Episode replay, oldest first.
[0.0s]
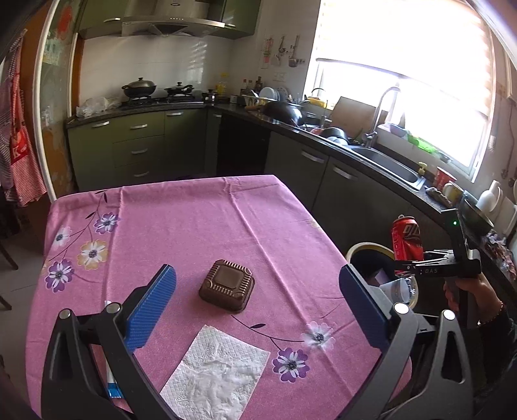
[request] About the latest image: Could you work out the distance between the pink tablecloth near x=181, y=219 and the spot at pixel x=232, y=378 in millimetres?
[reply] 298
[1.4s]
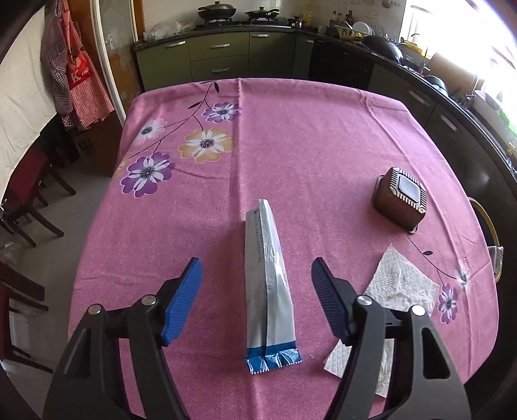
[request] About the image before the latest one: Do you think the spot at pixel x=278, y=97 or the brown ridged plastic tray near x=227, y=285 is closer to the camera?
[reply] brown ridged plastic tray near x=227, y=285
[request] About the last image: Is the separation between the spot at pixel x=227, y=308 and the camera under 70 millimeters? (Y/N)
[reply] N.
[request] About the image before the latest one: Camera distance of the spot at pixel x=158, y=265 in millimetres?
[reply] 281
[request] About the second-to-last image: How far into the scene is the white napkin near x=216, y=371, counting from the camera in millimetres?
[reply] 170
